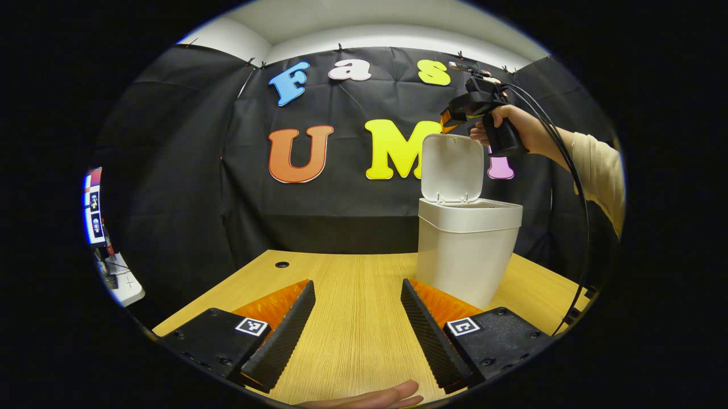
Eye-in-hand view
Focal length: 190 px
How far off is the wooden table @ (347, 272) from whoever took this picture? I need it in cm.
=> Approx. 53.4 cm.
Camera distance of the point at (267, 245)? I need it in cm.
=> Approx. 69.4 cm.
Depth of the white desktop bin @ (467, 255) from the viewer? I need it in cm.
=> Approx. 25.5 cm.
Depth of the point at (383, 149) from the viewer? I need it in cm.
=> Approx. 67.5 cm.
